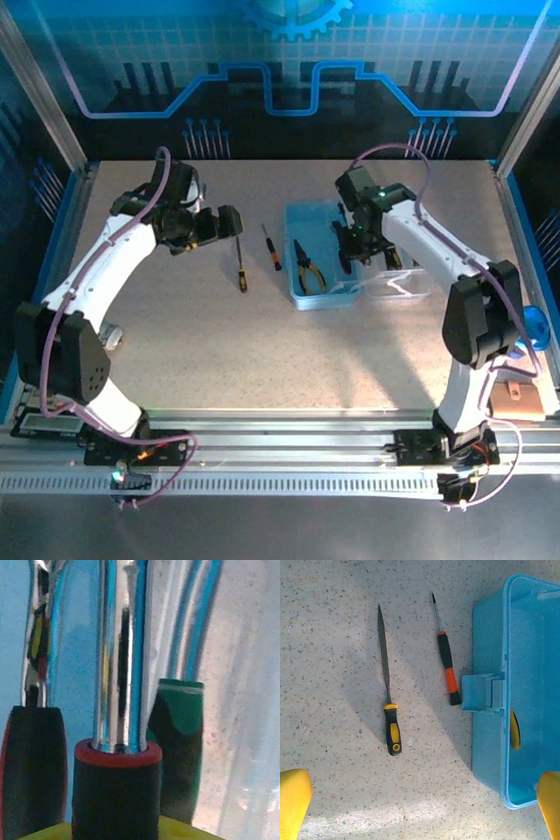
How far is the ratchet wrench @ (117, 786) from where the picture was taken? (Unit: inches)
I'd estimate 2.8 in.
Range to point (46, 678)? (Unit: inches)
Approximately 4.5 in.
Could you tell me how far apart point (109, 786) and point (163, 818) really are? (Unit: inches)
My estimate is 1.0 in.
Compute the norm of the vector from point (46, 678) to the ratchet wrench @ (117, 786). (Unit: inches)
Around 2.3 in, point to point.
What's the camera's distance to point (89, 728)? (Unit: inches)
Estimated at 7.9 in.
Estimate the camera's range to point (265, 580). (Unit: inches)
About 8.2 in from the camera.
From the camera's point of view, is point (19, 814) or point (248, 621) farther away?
Point (248, 621) is deeper.
